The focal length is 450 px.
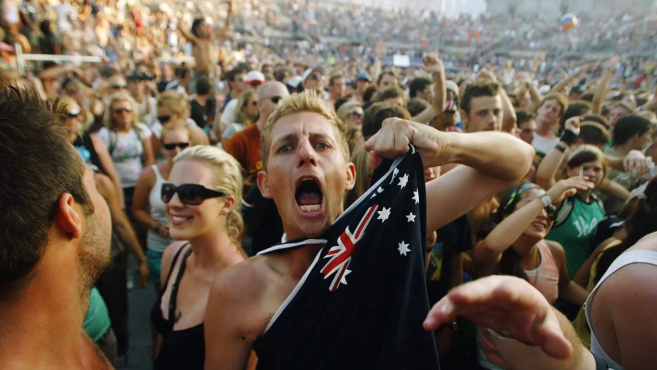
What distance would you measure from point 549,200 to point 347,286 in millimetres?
1718

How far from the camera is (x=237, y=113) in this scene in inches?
216

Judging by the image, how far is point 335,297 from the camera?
53.3 inches

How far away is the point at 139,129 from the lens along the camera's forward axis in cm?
506

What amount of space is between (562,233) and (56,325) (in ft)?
10.6

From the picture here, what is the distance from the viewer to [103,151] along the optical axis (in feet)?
13.1

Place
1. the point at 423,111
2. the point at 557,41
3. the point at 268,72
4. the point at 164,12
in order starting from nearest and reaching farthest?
the point at 423,111, the point at 268,72, the point at 164,12, the point at 557,41

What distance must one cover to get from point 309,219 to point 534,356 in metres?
0.83

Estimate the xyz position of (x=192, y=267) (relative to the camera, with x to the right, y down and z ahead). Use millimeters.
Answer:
(-718, 435, 2367)

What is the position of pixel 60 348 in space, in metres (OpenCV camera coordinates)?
(-0.72, 0.44, 1.21)

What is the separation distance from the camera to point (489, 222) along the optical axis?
3223 mm

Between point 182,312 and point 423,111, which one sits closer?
point 182,312

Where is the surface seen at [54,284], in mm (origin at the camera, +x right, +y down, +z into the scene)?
(-724, 263, 1185)

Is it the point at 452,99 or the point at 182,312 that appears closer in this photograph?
the point at 182,312

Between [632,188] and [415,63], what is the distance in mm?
24274

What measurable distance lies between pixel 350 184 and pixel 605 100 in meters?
8.57

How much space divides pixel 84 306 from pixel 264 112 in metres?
2.92

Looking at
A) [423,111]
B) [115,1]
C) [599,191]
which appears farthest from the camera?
[115,1]

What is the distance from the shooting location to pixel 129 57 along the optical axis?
52.1 feet

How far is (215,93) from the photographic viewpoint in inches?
337

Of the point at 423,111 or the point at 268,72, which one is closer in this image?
the point at 423,111

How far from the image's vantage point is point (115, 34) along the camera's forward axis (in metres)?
18.3

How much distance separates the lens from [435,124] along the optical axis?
4.97 m
